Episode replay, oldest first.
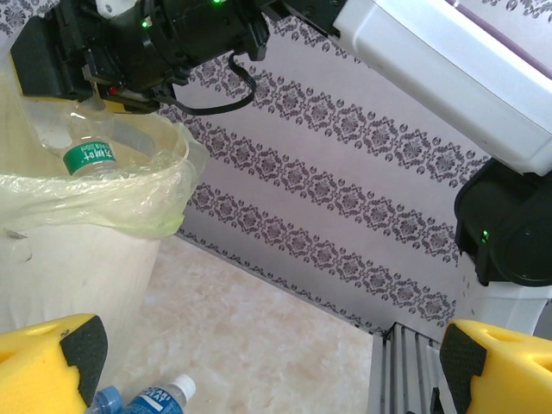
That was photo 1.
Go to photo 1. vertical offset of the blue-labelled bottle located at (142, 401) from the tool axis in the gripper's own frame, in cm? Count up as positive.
-25.7
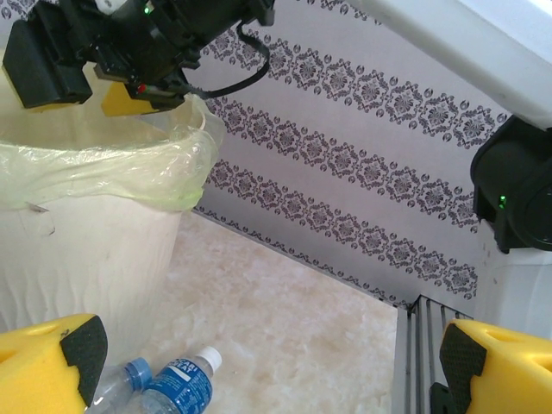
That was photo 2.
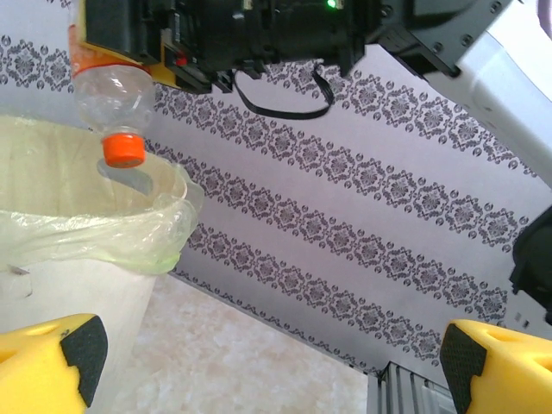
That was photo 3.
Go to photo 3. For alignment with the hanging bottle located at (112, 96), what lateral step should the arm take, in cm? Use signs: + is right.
-12.0
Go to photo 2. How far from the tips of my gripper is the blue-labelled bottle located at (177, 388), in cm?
30.1
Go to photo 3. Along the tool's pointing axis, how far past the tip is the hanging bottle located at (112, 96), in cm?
19.3
